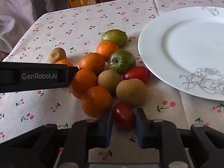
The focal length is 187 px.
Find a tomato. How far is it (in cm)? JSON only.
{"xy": [124, 115], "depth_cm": 16.0}
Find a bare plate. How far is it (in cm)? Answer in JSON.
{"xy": [213, 53], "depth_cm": 21.4}
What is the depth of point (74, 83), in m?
0.19
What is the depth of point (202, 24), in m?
0.27
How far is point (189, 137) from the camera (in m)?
0.09
